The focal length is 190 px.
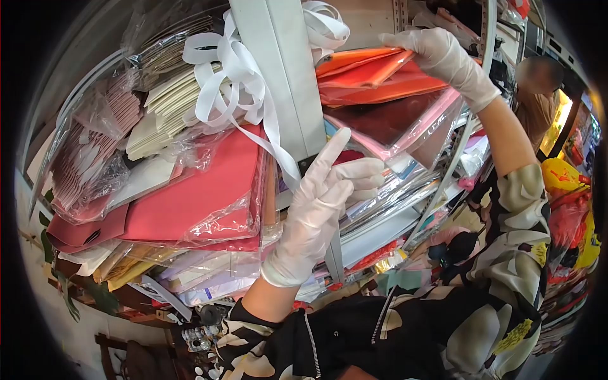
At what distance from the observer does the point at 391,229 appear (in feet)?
3.27

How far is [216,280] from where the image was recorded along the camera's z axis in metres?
0.48

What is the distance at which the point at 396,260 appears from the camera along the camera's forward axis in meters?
1.31

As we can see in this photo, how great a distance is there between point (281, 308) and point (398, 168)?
288 millimetres

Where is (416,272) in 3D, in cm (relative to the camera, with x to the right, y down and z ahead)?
(93.8, 73.3, 143.0)

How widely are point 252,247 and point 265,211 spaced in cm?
4.4

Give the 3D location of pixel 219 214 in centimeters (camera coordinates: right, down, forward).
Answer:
(-8.4, 2.2, 16.4)

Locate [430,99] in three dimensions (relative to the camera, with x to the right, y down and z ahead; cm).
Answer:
(23.5, -17.8, 30.0)

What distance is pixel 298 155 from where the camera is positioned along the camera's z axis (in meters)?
0.31

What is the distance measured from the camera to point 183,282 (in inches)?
16.78

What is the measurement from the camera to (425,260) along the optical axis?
4.810ft

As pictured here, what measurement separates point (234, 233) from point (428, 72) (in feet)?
1.01

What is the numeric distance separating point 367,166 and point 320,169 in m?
0.06

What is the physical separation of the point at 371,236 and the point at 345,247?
14.4 centimetres

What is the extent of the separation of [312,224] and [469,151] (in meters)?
0.90

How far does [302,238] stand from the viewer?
19.0 cm

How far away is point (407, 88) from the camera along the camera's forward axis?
1.003 feet

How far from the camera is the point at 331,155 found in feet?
0.73
